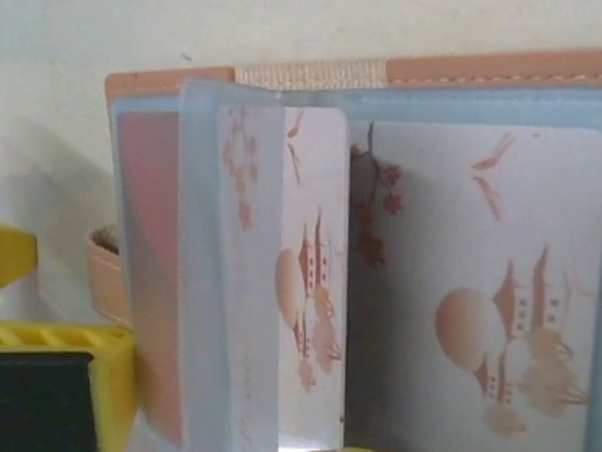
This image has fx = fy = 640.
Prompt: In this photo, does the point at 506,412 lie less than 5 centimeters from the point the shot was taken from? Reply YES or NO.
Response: NO

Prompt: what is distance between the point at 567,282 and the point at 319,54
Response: 6.4 centimeters

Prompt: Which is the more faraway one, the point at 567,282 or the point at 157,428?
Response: the point at 157,428

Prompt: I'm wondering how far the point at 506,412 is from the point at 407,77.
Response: 5.5 centimeters

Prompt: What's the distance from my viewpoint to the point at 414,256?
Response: 9.7 centimeters

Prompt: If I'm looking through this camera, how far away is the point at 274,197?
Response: 10.2 centimeters

